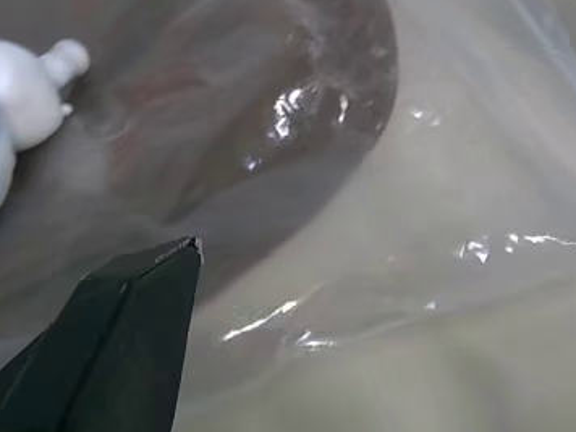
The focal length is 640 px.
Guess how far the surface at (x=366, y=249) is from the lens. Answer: The surface at (x=366, y=249) sits about 20.8 centimeters away.
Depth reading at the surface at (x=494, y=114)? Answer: Around 24.4 centimeters.
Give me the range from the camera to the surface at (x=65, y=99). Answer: It's roughly 23.2 centimeters from the lens.
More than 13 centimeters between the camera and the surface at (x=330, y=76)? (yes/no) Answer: Yes
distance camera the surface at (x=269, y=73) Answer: The surface at (x=269, y=73) sits about 23.6 centimeters away.
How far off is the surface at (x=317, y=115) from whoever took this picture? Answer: Approximately 23.4 centimeters.
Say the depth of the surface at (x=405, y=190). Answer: I'd estimate 22.2 centimeters.
